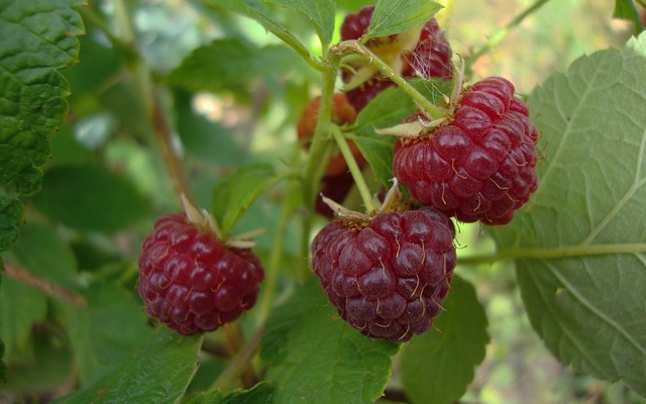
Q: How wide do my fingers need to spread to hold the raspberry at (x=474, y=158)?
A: 1.9 centimetres
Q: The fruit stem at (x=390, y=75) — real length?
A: 1.7 centimetres
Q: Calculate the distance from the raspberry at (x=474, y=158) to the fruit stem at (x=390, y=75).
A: 1.6 centimetres
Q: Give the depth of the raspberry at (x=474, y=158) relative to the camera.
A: 13.0 centimetres
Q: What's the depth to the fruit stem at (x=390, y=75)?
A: 12.8 centimetres
